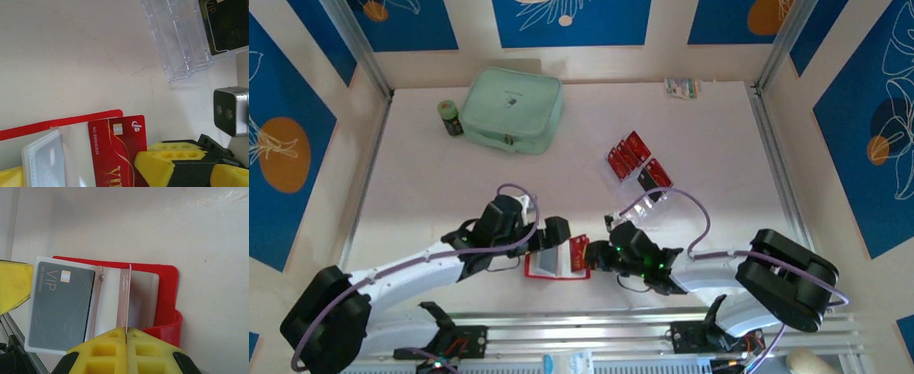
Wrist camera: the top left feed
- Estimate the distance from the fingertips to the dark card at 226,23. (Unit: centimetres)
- 26.3 cm
